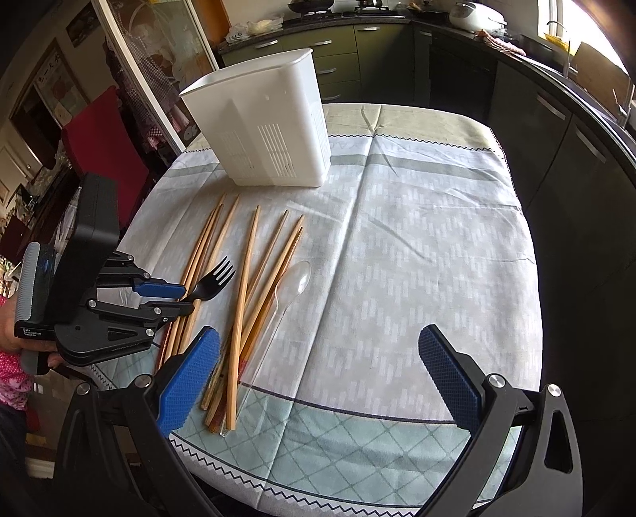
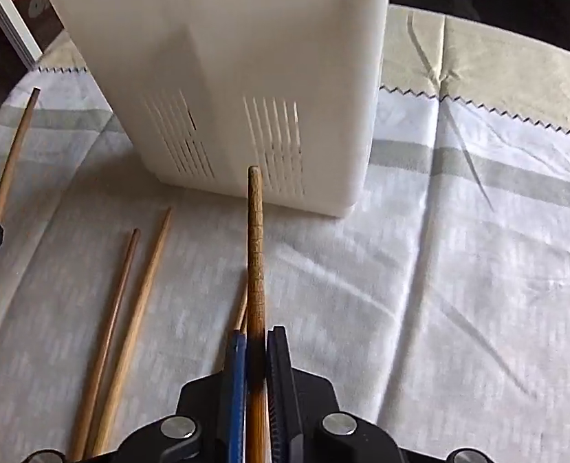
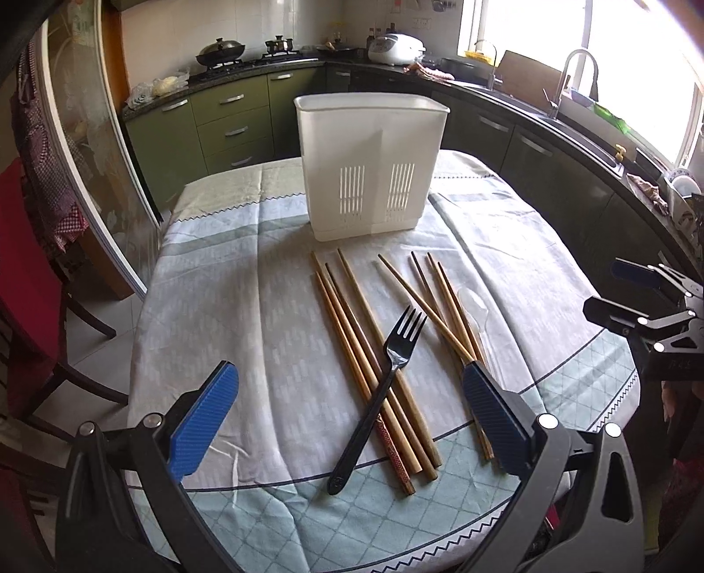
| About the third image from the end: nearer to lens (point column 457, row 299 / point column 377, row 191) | point column 457, row 299 |
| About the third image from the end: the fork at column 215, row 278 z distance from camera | 241 mm |
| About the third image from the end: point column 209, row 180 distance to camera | 344 mm |
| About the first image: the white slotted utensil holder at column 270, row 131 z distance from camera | 218 mm |
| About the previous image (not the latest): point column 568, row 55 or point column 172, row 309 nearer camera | point column 172, row 309 |
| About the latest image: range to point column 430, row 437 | 181 mm |
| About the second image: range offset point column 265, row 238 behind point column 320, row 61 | 104 mm |
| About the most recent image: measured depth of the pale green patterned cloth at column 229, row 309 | 250 mm |
